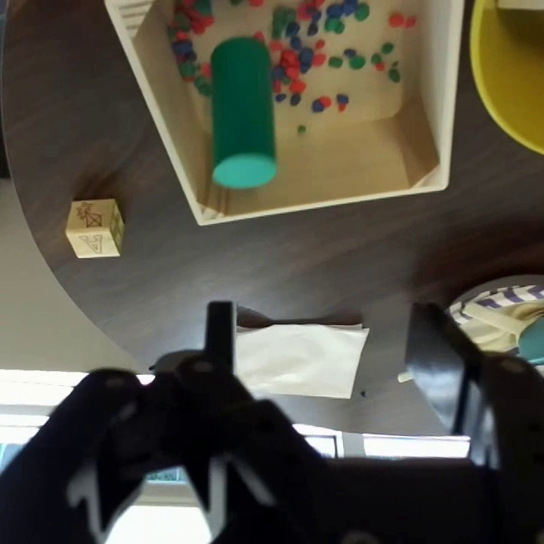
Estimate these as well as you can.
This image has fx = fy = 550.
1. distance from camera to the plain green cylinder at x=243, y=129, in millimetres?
around 256 mm
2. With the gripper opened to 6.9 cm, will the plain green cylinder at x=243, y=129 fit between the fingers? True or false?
true
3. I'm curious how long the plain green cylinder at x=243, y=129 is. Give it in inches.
around 3.0 in
